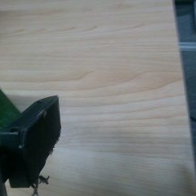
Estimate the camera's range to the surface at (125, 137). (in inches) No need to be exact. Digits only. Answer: 5
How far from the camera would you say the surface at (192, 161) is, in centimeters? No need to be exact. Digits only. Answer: 11
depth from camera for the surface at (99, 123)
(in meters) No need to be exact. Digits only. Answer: 0.14
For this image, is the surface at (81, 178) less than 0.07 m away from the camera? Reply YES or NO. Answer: NO
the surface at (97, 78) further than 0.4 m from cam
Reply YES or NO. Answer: NO
